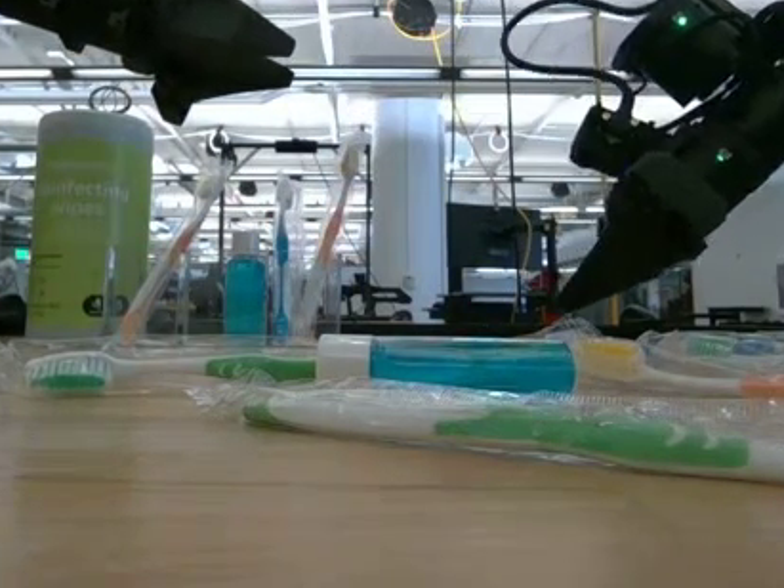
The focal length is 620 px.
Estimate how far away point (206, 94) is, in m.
0.413
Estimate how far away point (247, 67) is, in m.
0.408
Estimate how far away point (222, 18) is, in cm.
36.0
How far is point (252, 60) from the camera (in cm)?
40.9
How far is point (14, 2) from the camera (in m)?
0.375
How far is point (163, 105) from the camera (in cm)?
43.7
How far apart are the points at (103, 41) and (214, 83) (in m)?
0.070
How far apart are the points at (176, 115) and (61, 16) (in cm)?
9.9
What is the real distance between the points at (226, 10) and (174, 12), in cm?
3.0
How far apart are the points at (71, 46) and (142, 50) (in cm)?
4.8
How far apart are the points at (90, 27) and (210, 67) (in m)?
0.075
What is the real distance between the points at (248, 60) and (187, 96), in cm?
4.8
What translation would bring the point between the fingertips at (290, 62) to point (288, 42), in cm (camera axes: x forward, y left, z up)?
-2.0, -0.1, 0.5
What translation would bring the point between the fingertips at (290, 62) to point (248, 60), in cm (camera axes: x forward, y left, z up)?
2.0, 2.9, 0.7
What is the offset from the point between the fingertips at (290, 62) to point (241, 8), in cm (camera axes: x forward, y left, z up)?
-2.7, 2.6, 2.3
